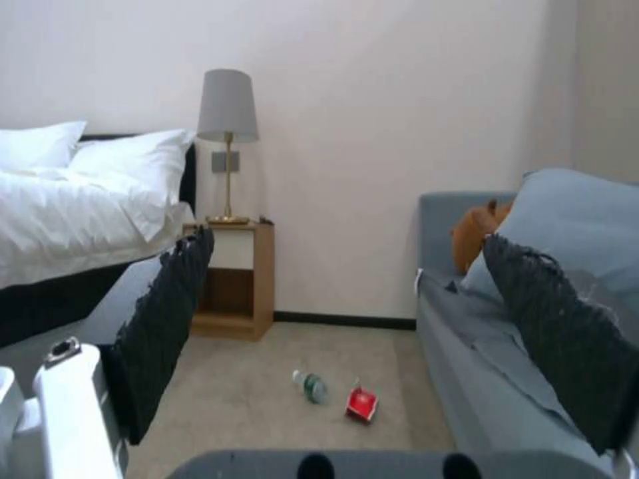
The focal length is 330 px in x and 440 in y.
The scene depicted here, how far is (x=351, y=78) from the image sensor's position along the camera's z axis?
1.834m

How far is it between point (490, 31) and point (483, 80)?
19.3cm

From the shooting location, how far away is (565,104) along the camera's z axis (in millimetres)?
1652

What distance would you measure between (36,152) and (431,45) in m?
2.268

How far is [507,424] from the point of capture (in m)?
0.472

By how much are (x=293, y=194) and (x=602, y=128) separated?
60.00 inches

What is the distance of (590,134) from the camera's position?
60.63 inches

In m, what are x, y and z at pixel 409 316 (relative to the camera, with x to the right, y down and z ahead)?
(0.517, 0.323, 1.829)

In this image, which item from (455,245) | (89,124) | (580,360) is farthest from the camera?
(89,124)

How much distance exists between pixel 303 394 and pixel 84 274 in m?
0.853

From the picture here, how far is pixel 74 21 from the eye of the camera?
2083mm

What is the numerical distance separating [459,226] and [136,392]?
56.36 inches

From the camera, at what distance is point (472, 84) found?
1728 millimetres

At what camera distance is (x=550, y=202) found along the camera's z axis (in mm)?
792

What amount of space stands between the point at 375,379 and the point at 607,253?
0.833 meters

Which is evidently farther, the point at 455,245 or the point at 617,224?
the point at 455,245

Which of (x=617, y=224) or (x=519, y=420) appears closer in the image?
(x=519, y=420)

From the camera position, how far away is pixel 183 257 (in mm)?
95

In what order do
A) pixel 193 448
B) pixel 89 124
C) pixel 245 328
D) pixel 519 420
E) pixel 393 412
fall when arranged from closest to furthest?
pixel 519 420, pixel 193 448, pixel 393 412, pixel 245 328, pixel 89 124

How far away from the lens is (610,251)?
0.644m

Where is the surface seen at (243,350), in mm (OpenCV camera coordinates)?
(-354, 391, 1521)

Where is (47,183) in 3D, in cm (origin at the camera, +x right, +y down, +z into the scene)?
(-87.8, -13.8, 104.3)
